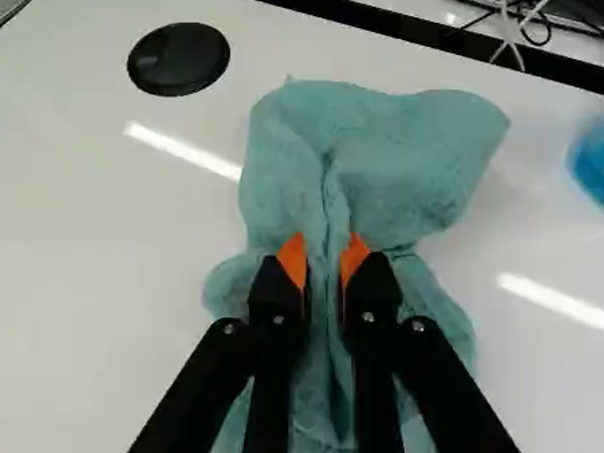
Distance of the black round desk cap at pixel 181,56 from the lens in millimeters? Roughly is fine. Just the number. 284
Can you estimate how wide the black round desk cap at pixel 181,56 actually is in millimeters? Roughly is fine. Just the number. 90
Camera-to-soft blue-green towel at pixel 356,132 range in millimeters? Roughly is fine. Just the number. 179
